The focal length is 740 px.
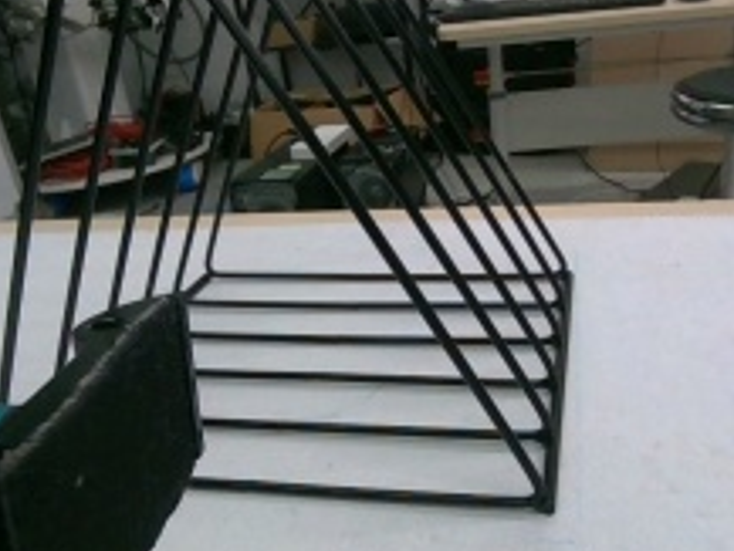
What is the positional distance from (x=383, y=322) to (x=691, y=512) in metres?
0.163

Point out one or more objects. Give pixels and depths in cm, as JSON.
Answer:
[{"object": "rack", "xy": [370, 316], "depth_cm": 33.9}]

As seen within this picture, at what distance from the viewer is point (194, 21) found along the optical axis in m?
3.312

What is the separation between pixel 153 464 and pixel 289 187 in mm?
1581

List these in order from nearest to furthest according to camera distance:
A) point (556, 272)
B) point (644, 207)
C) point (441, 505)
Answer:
1. point (441, 505)
2. point (556, 272)
3. point (644, 207)

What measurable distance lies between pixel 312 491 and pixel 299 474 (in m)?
0.012

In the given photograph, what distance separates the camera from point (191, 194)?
2913mm

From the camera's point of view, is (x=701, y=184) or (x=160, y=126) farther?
(x=160, y=126)

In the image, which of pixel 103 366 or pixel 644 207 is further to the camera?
pixel 644 207

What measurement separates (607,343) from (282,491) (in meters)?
0.140

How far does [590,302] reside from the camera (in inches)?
12.62

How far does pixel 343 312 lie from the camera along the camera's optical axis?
0.345m

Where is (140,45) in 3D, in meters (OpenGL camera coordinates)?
(-0.960, 0.980, -3.255)

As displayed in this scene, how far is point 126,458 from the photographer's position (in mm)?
81

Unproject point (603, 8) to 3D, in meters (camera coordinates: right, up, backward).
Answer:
(0.456, 0.514, -1.395)

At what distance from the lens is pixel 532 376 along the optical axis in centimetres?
27.5

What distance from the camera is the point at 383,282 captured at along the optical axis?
0.371 metres

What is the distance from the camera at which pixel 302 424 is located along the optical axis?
0.860 ft
